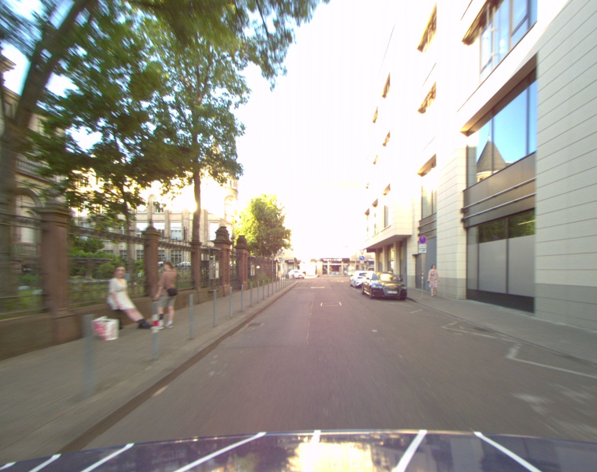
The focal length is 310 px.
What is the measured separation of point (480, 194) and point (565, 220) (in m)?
5.51

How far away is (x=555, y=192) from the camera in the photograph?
28.7 ft

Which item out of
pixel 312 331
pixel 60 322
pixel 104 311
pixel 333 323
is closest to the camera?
pixel 60 322

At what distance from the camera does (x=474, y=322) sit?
9.49 meters

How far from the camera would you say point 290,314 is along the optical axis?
11583mm

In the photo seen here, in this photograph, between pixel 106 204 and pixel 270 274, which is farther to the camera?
pixel 270 274

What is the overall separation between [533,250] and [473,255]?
14.1 feet

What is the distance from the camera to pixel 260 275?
24.5m

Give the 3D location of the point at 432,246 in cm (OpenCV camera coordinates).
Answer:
(834, 72, 1881)

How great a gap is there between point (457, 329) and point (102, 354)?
863 cm

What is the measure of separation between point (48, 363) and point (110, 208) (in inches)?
258

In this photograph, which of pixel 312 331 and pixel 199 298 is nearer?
pixel 312 331

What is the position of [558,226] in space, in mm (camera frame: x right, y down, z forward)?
(7392, -280, 8487)

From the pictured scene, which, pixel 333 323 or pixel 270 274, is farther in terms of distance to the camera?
pixel 270 274

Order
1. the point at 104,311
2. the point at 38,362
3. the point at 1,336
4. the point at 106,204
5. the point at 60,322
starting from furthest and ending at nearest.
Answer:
the point at 106,204, the point at 104,311, the point at 60,322, the point at 38,362, the point at 1,336

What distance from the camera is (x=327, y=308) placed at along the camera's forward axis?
13.1 m

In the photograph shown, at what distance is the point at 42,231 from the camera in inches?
231

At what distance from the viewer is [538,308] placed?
9.05 meters

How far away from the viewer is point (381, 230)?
2788 cm

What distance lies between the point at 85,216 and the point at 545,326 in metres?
14.4

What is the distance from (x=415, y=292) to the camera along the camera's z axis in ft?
62.5

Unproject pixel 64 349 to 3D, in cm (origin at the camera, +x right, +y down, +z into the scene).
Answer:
(-432, 212, 585)

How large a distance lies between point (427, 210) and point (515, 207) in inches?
432
